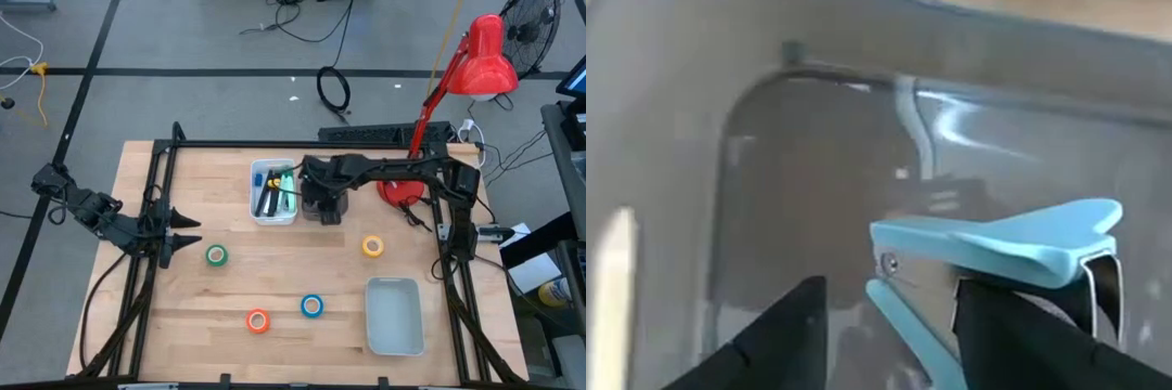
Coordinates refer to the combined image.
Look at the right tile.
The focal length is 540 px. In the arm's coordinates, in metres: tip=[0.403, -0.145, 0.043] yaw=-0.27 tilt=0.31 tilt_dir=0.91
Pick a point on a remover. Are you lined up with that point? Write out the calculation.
Remover: pixel (995, 260)
Spot straight below the gripper: (882, 287)
Gap right in the picture ~ 0.017 m
Gap up in the picture ~ 0.010 m
Picture right, in the arm's axes = (cos(yaw), sin(yaw)) = (cos(-0.27), sin(-0.27)) = (0.964, -0.267)
Picture up, in the arm's axes = (-sin(yaw), cos(yaw)) = (0.267, 0.964)
Move = gap right * picture right + gap up * picture up = 0.017 * (0.964, -0.267) + 0.010 * (0.267, 0.964) = (0.019, 0.005) m
Goal = tip + move = (0.403, -0.145) + (0.019, 0.005) = (0.422, -0.140) m
Distance to move = sqrt(0.019**2 + 0.005**2) = 0.01965 m
Lined up (within 0.02 m)? 0.01965 < 0.02, so yes
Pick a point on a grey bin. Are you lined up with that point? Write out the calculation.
Grey bin: pixel (635, 116)
Spot straight below the gripper: (882, 287)
Gap right in the picture ~ -0.059 m
Gap up in the picture ~ 0.040 m
Picture right, in the arm's axes = (cos(yaw), sin(yaw)) = (cos(-0.27), sin(-0.27)) = (0.964, -0.267)
Picture up, in the arm's axes = (-sin(yaw), cos(yaw)) = (0.267, 0.964)
Move = gap right * picture right + gap up * picture up = -0.059 * (0.964, -0.267) + 0.040 * (0.267, 0.964) = (-0.046, 0.054) m
Goal = tip + move = (0.403, -0.145) + (-0.046, 0.054) = (0.357, -0.091) m
Distance to move = sqrt((-0.046)**2 + 0.054**2) = 0.071 m
Lined up (within 0.02 m)? 0.071 >= 0.02, so no
